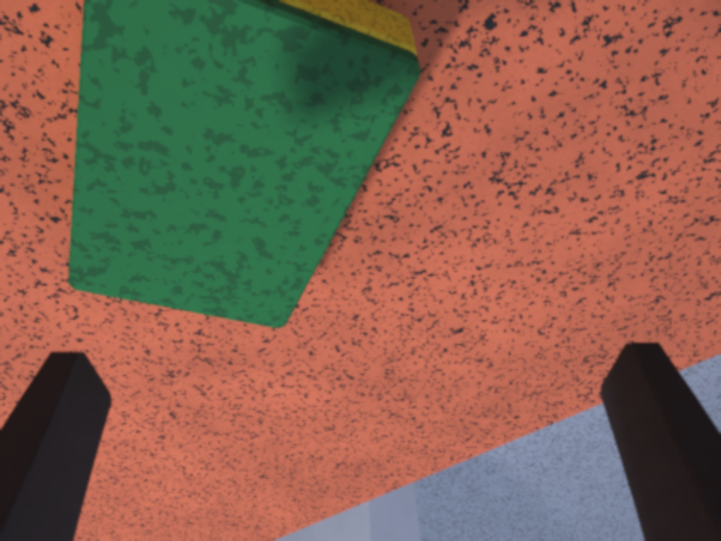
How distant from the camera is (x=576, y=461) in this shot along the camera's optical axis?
8.523 ft

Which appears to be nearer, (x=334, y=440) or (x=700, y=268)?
(x=700, y=268)

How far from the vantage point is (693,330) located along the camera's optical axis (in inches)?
10.64

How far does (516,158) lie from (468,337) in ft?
0.341

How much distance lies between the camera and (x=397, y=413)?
320mm

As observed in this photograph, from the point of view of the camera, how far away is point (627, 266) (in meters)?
0.232

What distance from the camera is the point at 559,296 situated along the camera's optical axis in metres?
0.245

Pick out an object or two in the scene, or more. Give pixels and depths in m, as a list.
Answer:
- sponge (227, 145): 0.147 m

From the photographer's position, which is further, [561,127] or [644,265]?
[644,265]

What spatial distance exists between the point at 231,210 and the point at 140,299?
0.054m

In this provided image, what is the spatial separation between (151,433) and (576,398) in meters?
0.240

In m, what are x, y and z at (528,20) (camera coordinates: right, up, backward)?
(0.045, 0.066, -0.152)

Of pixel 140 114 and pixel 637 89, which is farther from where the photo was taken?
pixel 637 89

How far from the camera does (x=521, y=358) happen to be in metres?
0.282

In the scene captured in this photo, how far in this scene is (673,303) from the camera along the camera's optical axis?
0.830 feet

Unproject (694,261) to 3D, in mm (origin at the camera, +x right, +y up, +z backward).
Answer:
(136, 4, -231)

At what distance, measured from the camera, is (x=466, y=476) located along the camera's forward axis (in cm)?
267.5

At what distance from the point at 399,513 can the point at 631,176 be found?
158.9 centimetres
